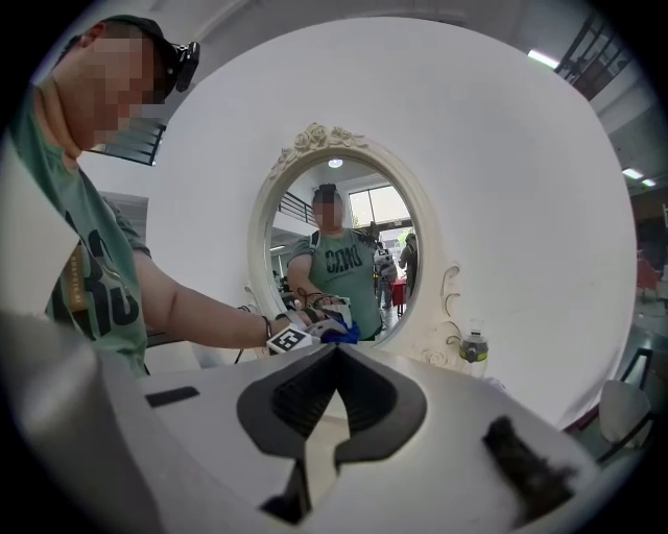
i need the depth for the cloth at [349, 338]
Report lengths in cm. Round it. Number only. 37
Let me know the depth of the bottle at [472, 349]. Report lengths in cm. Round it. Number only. 22
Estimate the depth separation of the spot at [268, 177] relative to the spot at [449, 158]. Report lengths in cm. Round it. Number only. 13
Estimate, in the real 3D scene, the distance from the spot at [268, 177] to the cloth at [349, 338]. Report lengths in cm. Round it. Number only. 50
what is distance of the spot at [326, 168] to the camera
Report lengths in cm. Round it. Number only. 41
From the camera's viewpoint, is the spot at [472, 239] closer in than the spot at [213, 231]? Yes
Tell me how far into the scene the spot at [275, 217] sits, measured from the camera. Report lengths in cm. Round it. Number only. 46
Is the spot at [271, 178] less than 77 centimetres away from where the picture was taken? Yes
